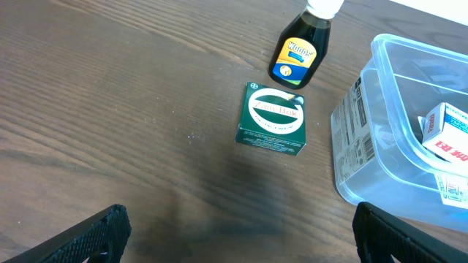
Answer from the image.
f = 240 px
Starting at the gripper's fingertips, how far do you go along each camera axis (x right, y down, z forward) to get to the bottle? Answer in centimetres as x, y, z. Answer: (7.0, -11.7, 15.7)
